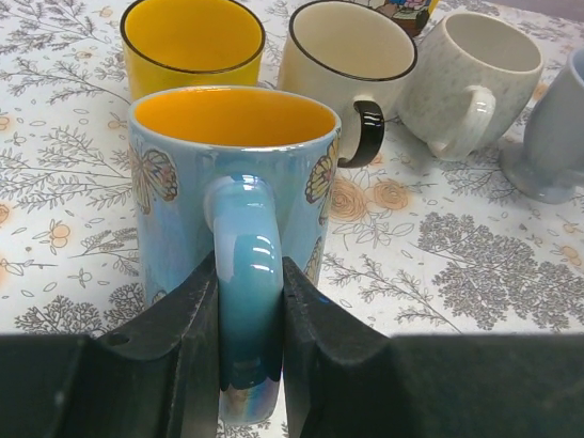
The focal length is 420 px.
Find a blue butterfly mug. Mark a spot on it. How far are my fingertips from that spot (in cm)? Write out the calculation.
Where the fingertips would meet: pixel (252, 265), depth ~ 14.9 cm
Blue butterfly mug: pixel (233, 162), depth ~ 13.2 cm
Ahead = object depth - fingertip depth = 13.2 - 14.9 = -1.7 cm
Right of the fingertips ~ -0.6 cm
Down from the fingertips ~ -3.4 cm
Straight-line distance = sqrt(ahead**2 + right**2 + down**2) = sqrt((-1.7)**2 + (-0.6)**2 + (-3.4)**2) = 3.8 cm
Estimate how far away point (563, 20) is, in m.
0.53
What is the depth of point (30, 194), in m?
0.27
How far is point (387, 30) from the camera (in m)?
0.30
